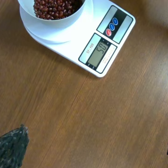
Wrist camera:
Distance from the fingertips to the lit display seen at [101, 48]: 238mm.
Distance from the fingertips to the scale seen at [101, 37]: 251mm.
